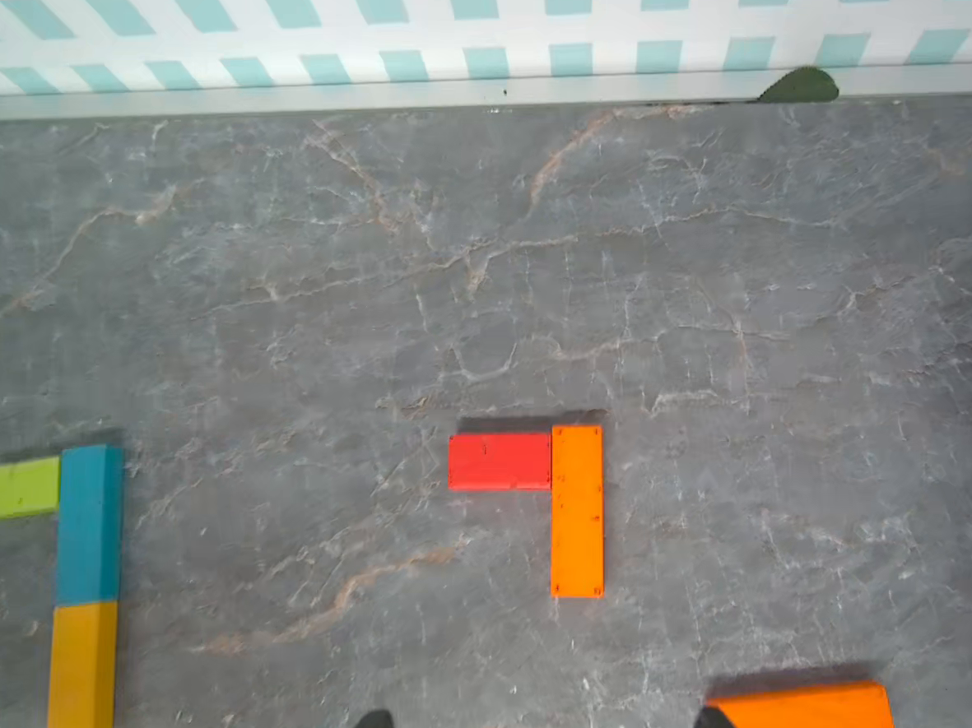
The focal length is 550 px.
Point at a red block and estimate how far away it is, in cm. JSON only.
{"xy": [490, 460], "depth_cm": 32.2}
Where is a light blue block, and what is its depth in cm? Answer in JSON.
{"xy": [90, 466], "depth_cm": 34.2}
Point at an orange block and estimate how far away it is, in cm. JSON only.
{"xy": [809, 724], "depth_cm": 28.4}
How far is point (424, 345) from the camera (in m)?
0.35
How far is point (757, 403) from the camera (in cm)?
32.7
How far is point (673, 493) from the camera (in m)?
0.32
